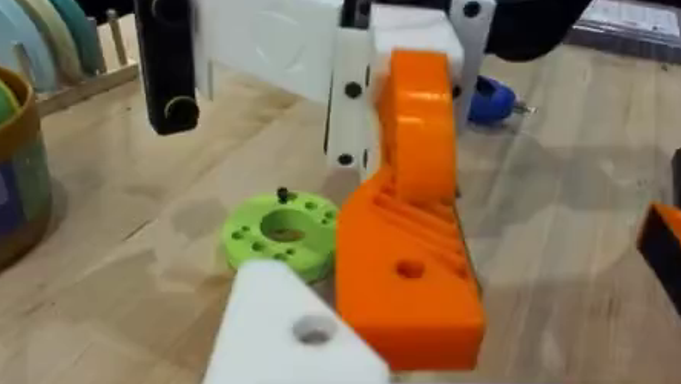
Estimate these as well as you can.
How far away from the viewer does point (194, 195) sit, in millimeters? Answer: Approx. 464 millimeters
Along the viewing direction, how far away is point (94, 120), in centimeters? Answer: Approx. 55.7 centimeters
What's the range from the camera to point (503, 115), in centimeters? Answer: Approx. 56.1 centimeters
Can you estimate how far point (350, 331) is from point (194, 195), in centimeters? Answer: Approx. 35.2 centimeters
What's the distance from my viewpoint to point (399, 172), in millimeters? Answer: Approx. 170 millimeters
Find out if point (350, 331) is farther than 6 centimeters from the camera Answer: Yep
